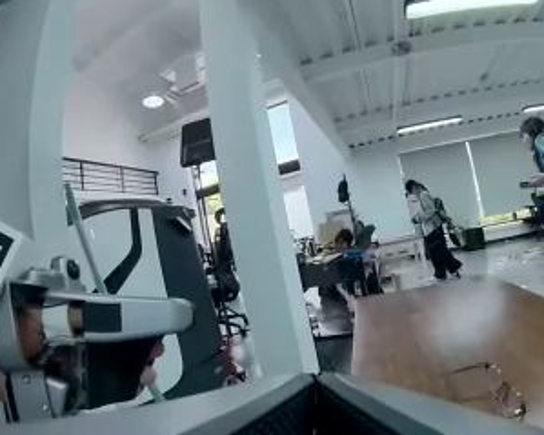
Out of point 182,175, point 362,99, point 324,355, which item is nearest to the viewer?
point 324,355

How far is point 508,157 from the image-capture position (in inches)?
161.03

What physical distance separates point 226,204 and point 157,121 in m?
7.349

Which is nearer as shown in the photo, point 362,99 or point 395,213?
point 362,99

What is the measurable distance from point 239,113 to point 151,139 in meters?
7.661

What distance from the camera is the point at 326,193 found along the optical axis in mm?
5908

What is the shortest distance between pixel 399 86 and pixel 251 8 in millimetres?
2556

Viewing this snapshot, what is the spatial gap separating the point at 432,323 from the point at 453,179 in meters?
5.168

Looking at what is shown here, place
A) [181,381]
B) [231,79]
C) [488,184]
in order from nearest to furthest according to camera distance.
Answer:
1. [181,381]
2. [231,79]
3. [488,184]

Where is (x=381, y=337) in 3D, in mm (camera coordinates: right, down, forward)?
(294, 330, 670)

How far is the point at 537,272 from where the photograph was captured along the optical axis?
2.348 meters

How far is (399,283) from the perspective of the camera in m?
2.845

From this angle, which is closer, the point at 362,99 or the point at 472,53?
the point at 472,53

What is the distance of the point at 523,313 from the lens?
0.512 meters

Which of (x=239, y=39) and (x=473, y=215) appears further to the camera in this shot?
(x=473, y=215)

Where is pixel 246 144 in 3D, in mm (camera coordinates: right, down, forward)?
(-122, -339, 1279)

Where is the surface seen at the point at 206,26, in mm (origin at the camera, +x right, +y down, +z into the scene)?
(-393, -1072, 1404)

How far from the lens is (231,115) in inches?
51.69

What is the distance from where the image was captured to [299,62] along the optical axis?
8.942 ft

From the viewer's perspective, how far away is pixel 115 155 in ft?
22.723

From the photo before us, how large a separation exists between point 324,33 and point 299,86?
608 mm

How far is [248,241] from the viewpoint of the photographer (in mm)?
1274

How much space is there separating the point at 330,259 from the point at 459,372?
4.560 feet
